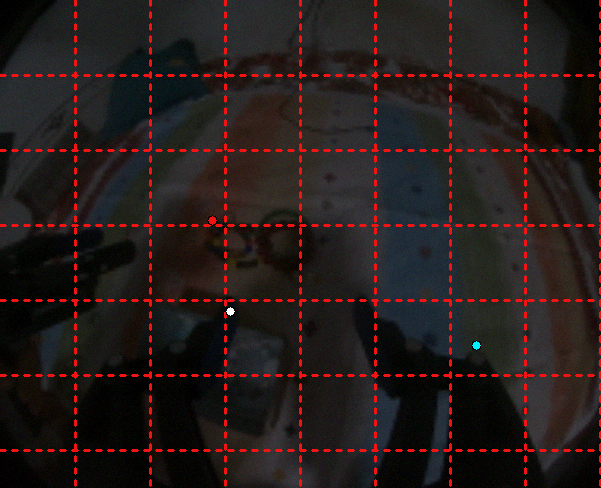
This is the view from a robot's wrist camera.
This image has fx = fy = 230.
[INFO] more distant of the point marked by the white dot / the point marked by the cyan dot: The point marked by the cyan dot.
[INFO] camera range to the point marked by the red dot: 322 mm.
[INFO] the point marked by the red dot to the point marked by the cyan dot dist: 403 mm.
